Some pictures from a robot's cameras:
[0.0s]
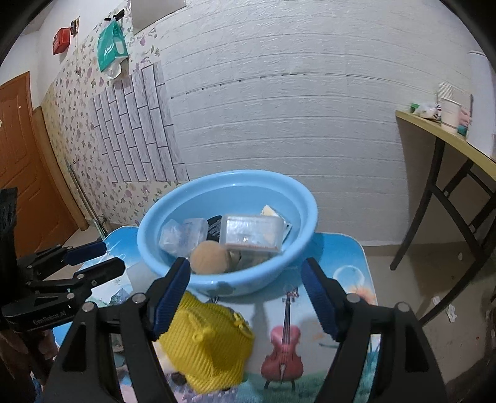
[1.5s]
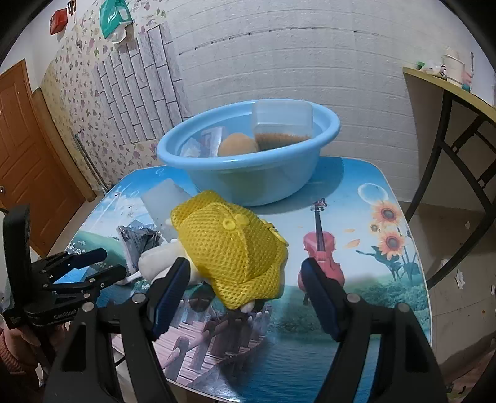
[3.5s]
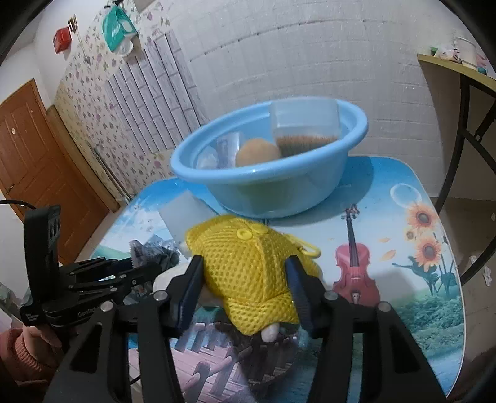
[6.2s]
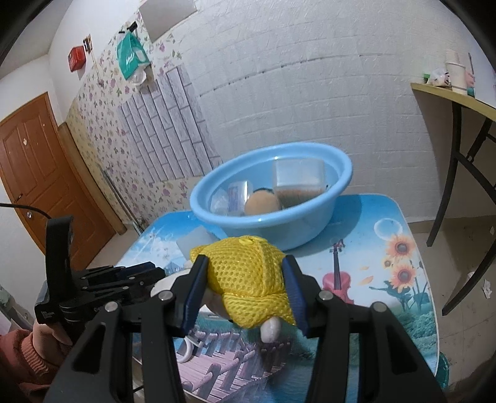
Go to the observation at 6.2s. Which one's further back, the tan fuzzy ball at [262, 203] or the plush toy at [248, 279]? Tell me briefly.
The tan fuzzy ball is further.
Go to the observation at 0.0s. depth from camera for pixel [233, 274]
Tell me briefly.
About 161 mm from the camera.
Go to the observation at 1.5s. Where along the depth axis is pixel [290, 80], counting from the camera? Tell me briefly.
Maybe 568 mm.
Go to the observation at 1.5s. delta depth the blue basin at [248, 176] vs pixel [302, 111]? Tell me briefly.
Roughly 37 mm farther from the camera.
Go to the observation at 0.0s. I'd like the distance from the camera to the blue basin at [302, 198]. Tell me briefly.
Estimated at 262 mm.
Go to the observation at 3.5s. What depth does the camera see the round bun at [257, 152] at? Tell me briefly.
Maybe 156 mm.
